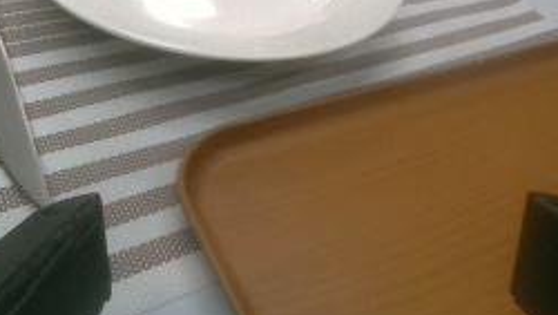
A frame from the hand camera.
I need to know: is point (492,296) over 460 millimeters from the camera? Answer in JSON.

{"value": false}

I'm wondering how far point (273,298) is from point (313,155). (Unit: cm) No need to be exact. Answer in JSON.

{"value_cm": 7}

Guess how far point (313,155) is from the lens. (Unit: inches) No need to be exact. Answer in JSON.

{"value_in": 9}

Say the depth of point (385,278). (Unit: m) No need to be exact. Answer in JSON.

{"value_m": 0.19}

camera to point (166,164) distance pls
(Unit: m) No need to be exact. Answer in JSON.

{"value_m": 0.21}

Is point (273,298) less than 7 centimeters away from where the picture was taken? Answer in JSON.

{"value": false}

